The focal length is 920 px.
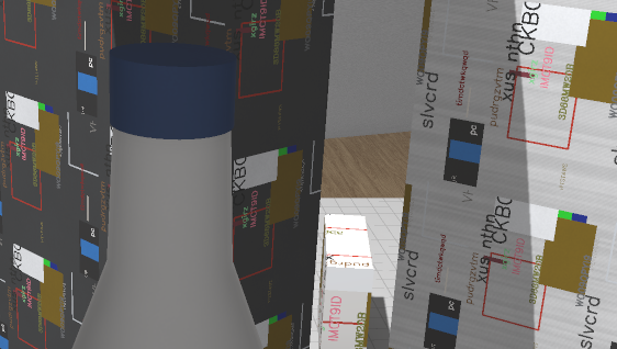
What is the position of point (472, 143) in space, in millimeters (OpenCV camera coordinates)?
(61, -12, 339)

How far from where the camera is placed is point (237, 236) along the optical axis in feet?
1.026

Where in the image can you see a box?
(344, 295)

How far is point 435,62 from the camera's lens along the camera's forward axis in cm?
33.8

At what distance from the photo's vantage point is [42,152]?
0.362 m

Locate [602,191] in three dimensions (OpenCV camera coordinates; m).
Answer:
(0.103, 0.006, 0.320)

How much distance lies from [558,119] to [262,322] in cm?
12.8

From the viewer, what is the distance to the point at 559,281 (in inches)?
13.20

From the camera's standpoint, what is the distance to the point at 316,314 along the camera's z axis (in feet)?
2.010

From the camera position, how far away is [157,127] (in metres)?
0.213

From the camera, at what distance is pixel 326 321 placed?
20.75 inches

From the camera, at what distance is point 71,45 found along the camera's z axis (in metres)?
0.336
